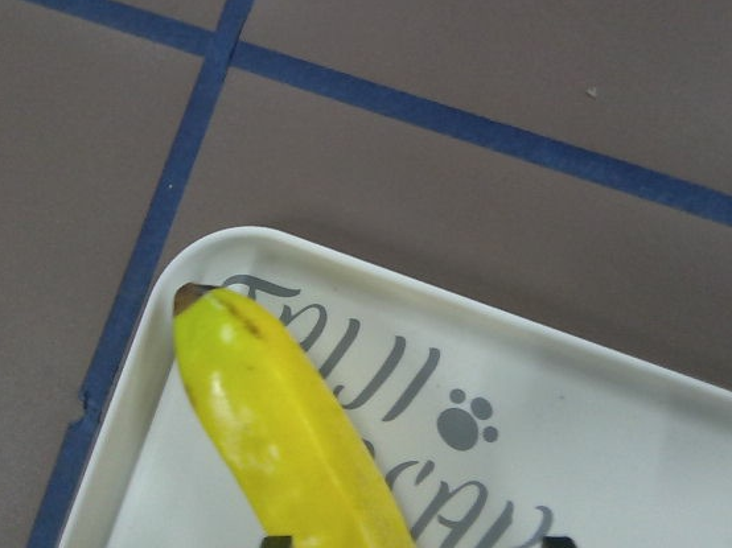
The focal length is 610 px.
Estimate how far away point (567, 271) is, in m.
0.20
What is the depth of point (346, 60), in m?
0.21
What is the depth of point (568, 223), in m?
0.20
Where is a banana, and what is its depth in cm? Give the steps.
Position in the image: (292, 449)
Opposite edges: (223, 460), (332, 395)
Size in pixels = sqrt((332 - 223)^2 + (460 - 395)^2) = 127 px
Real size: about 3.7 cm
Depth = focal length * real size / size in pixels = 610 * 3.7 / 127 = 17.8 cm
